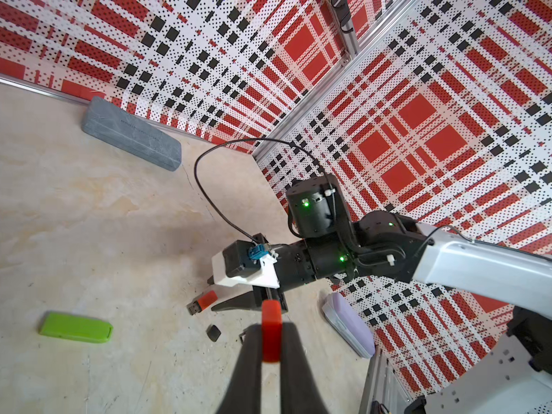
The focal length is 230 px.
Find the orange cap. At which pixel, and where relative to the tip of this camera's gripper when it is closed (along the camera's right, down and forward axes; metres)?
[271,319], offset (0.000, -0.007, -0.001)

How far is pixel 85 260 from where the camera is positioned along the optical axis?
272mm

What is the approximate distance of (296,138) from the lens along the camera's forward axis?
0.86 metres

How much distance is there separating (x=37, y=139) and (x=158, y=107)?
283 mm

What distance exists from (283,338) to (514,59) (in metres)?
0.86

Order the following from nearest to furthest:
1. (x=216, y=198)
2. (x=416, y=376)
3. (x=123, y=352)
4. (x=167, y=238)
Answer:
(x=123, y=352) < (x=167, y=238) < (x=216, y=198) < (x=416, y=376)

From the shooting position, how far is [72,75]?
0.40 meters

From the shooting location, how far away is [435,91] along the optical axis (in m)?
0.66

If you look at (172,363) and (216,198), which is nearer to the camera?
(172,363)

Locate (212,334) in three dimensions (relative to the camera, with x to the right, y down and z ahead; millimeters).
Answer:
(-93, 174, 338)

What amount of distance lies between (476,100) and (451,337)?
23.78 inches

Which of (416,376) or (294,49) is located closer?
(294,49)

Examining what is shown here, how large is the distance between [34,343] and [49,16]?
412 millimetres

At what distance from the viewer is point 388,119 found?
0.72 meters

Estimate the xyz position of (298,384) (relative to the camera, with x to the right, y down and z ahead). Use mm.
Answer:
(6, 45, 64)

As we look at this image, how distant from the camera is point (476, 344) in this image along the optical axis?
63.7 centimetres

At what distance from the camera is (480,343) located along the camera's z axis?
632 millimetres

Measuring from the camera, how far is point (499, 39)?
593mm
